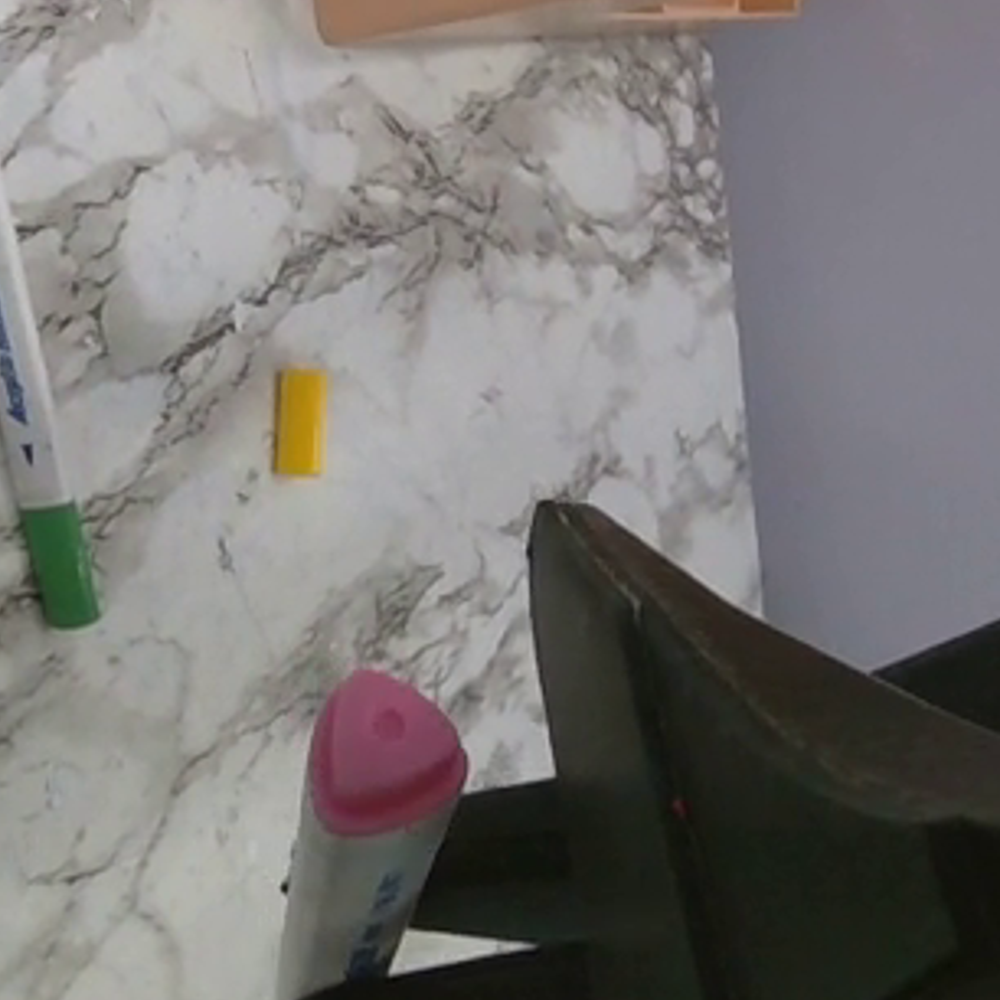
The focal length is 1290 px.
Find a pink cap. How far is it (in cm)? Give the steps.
Location: (383, 756)
Opposite edges: (388, 678), (388, 831)
Span in the image = 831 − 678 = 153 px
True span ≈ 1.2 cm
Depth = focal length × true span ÷ span in the image = 1290 × 1.2 ÷ 153 = 10.1 cm
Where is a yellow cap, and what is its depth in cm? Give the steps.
Location: (305, 387)
Opposite edges: (299, 476), (304, 371)
Span in the image = √((304 − 299)² + (476 − 371)²) = 105 px
True span ≈ 3.0 cm
Depth = focal length × true span ÷ span in the image = 1290 × 3.0 ÷ 105 = 36.9 cm
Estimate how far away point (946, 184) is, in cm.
60.7
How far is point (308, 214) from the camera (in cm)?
37.8
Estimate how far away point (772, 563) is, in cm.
70.3
